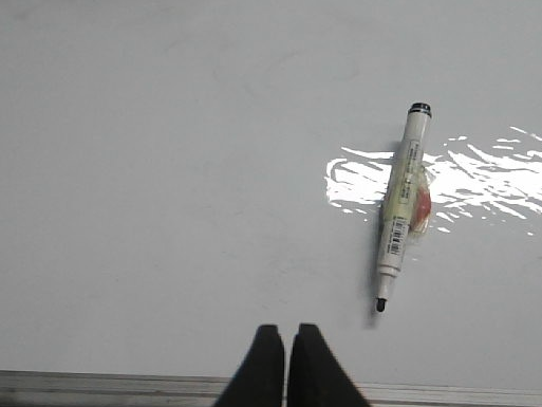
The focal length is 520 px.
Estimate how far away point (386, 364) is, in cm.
30.4
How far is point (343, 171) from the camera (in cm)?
35.4
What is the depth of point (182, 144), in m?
0.364
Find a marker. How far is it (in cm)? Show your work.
Pixel: (404, 182)
Edge pixels: (376, 304), (422, 103)
Span in the image = √((422 − 376)² + (304 − 103)²) = 206 px
Real span ≈ 13.5 cm
Depth = focal length × real span ÷ span in the image = 520 × 13.5 ÷ 206 = 34.1 cm
